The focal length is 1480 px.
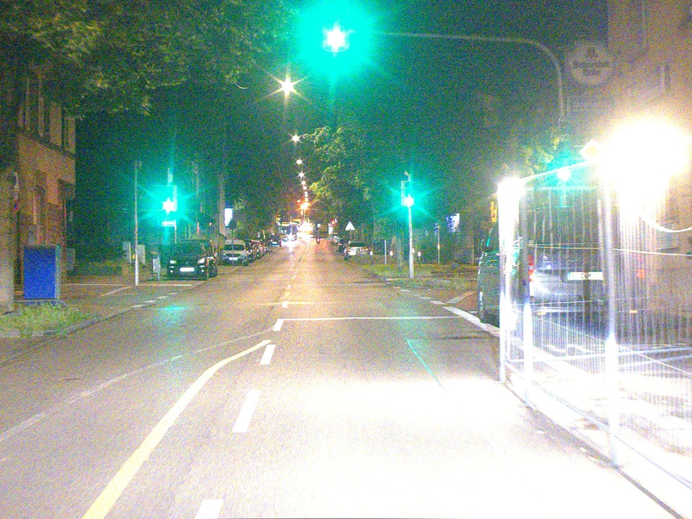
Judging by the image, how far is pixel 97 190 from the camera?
64.3 meters

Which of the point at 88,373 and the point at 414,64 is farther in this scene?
the point at 414,64

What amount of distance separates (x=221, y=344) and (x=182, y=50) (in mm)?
7147

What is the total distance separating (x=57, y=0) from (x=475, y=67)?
1497 inches

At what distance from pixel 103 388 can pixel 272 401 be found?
2731 millimetres

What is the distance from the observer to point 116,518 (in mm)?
8125

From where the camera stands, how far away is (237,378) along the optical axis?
16.0 m

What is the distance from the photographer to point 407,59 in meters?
60.2

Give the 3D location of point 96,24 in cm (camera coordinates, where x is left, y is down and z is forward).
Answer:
(379, -356, 2246)

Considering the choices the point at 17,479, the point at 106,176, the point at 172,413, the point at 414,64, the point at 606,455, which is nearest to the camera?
the point at 17,479

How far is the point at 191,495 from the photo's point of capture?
8.87 metres

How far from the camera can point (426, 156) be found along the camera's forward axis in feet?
186

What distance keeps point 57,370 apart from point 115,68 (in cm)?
1063

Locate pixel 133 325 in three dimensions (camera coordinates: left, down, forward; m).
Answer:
(3.87, 1.20, 26.91)

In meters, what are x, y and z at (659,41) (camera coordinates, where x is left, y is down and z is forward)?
(-6.33, -4.37, 30.00)

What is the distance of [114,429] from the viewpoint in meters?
12.0

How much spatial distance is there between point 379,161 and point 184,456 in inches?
1901

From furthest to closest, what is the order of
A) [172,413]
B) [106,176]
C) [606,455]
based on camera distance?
[106,176]
[172,413]
[606,455]

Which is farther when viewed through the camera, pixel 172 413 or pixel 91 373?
pixel 91 373

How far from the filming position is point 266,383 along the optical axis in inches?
609

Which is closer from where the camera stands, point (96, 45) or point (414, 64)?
point (96, 45)

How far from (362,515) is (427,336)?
14.3 meters

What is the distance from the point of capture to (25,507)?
28.0ft
